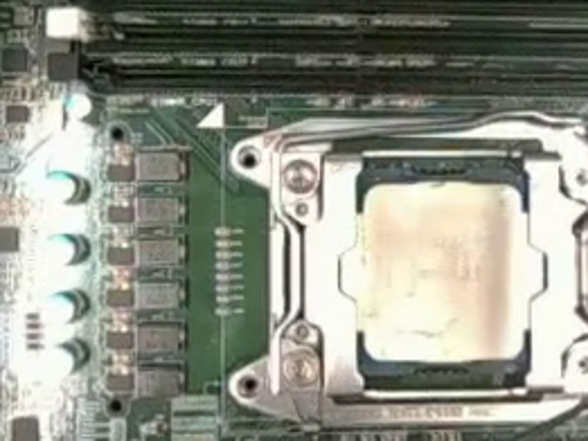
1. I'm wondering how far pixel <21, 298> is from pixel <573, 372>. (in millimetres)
Just about 137 mm.
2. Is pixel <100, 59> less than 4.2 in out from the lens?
no
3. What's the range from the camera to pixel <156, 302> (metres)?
The camera is 0.218 m from pixel <156, 302>.
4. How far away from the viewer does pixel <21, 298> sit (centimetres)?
22.3 cm, roughly.
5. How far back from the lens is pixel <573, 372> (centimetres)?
Approximately 21.8 cm.
